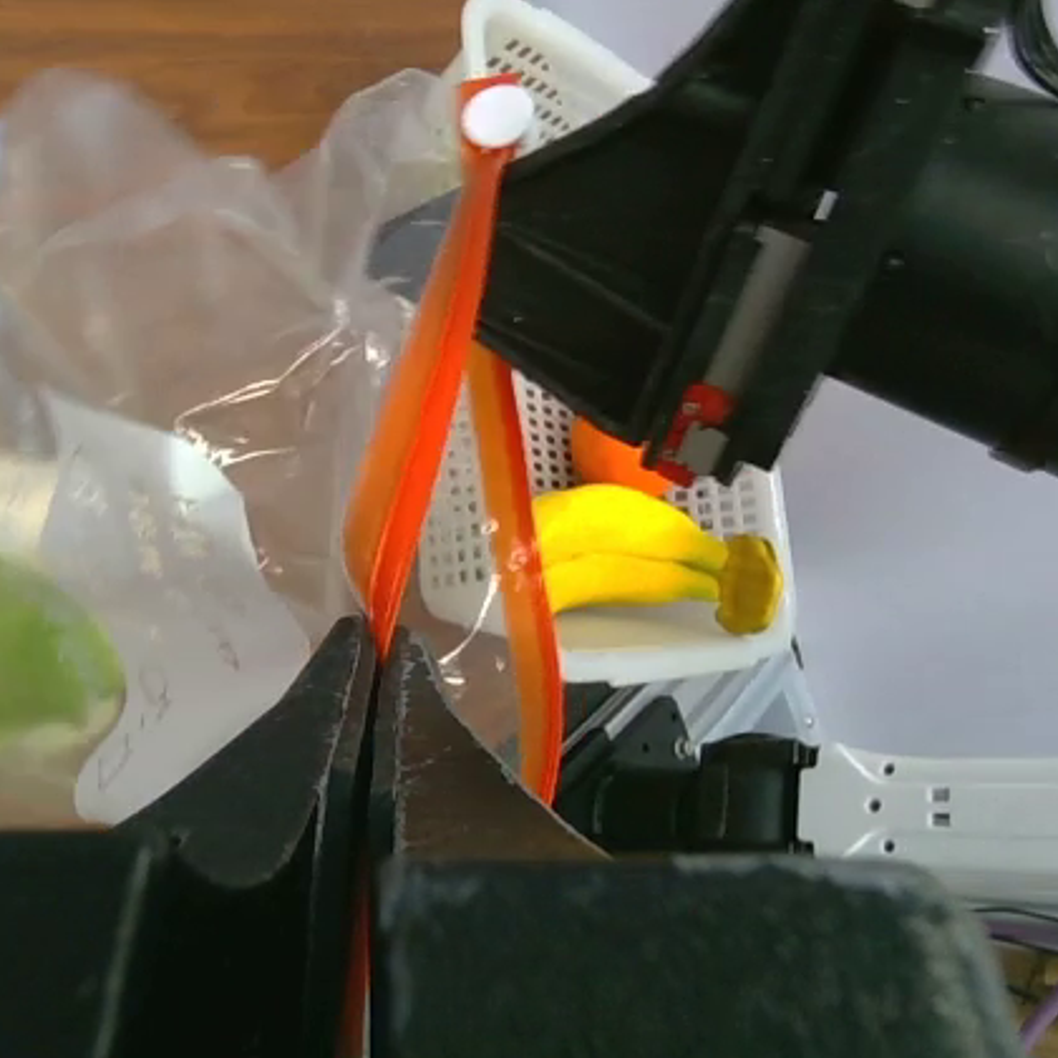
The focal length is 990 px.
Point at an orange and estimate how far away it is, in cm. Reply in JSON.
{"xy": [603, 459], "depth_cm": 59.4}
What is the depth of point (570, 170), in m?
0.194
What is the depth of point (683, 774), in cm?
55.9
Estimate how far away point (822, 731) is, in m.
0.815
